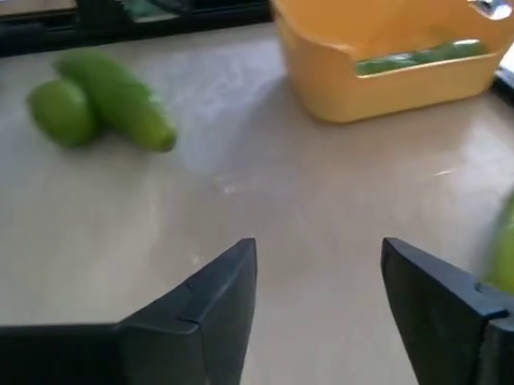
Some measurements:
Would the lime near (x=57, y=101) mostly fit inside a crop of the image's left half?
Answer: yes
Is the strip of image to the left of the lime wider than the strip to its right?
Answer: no
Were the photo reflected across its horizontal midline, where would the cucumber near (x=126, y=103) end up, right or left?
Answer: left
